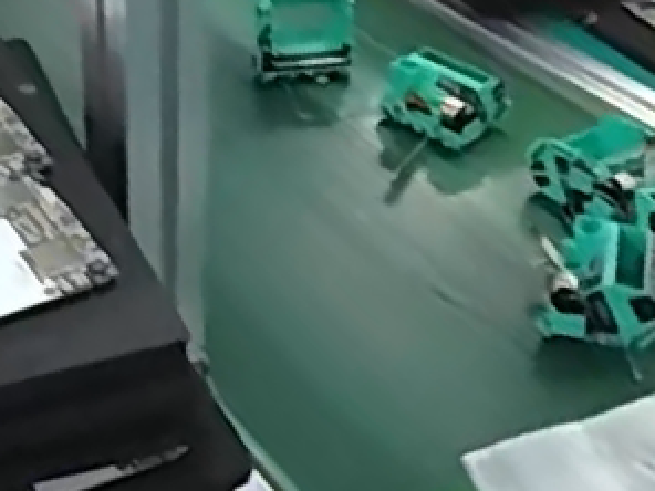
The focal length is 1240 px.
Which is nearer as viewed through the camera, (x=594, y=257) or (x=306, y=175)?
(x=594, y=257)

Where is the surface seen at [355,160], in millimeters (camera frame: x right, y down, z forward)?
(17, -55, 801)

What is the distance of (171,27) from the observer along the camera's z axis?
0.470 meters

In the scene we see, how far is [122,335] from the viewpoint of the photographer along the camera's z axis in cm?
38.0

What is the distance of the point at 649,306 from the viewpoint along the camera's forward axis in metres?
0.660

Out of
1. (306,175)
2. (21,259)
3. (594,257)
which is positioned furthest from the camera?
(306,175)

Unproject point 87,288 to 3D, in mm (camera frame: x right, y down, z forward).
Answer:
(-76, 14, 389)

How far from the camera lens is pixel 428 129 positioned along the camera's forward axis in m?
0.822

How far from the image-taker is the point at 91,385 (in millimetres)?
375

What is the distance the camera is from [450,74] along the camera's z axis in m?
0.830

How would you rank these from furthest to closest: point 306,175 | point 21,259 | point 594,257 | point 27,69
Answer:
point 306,175 > point 594,257 > point 27,69 > point 21,259

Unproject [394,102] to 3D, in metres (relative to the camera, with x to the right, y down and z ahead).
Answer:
(0.044, -0.095, 0.828)

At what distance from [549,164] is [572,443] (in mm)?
244

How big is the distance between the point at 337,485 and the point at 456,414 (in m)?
0.085

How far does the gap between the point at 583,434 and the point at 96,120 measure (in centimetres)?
26.1

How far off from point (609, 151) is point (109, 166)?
0.395m

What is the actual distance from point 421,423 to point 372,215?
0.133 metres

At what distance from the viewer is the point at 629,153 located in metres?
0.766

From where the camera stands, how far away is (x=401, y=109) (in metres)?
0.828

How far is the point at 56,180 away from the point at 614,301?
33.9cm

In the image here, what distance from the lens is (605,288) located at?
2.174 ft
